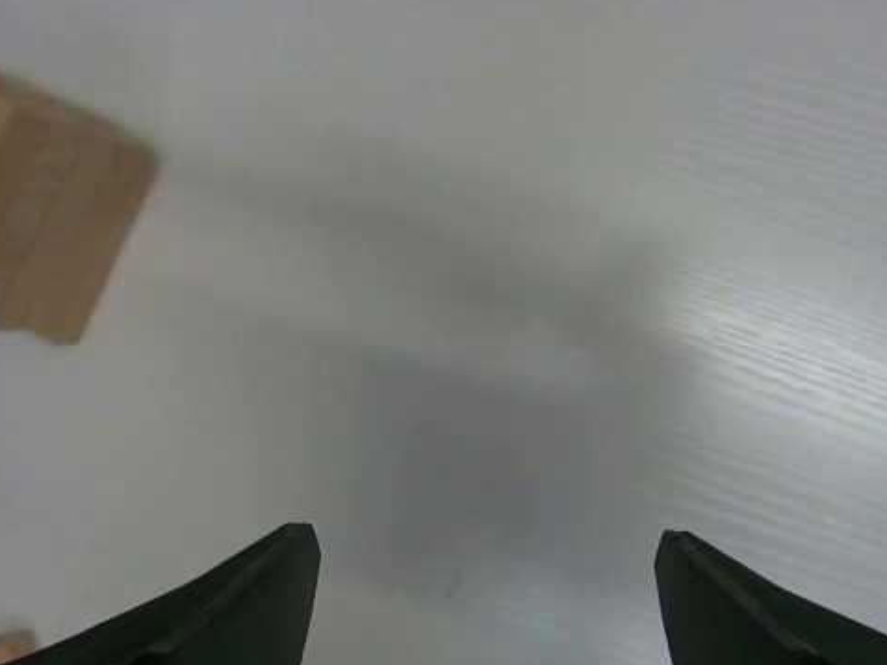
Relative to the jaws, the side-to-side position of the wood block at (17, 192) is 0.14 m left.
